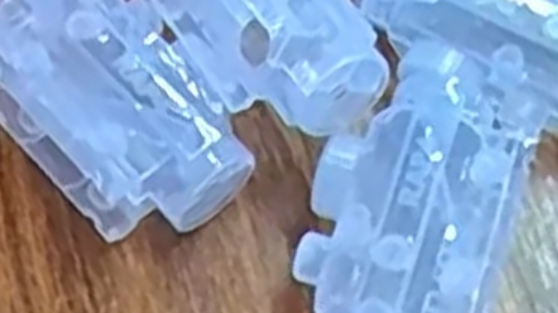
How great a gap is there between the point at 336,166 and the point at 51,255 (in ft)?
0.23

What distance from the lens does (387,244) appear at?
24.5 cm

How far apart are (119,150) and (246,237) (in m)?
0.04

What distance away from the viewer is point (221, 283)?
0.27 metres

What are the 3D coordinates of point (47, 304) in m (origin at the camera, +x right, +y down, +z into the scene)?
(-0.054, 0.034, 0.267)

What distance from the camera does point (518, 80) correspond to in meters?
0.27

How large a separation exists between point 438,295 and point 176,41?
88mm

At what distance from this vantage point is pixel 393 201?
250 millimetres

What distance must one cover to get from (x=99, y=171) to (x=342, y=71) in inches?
2.27

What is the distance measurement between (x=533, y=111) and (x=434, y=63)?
2.6cm

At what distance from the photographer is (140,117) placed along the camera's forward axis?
257 mm

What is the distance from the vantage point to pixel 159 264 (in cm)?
27.1

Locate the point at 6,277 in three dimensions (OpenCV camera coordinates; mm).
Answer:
(-64, 28, 270)

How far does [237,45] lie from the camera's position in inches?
10.34

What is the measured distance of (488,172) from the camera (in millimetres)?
256

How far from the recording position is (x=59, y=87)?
260 millimetres

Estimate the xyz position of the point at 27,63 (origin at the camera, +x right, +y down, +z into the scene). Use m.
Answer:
(-0.056, -0.021, 0.259)
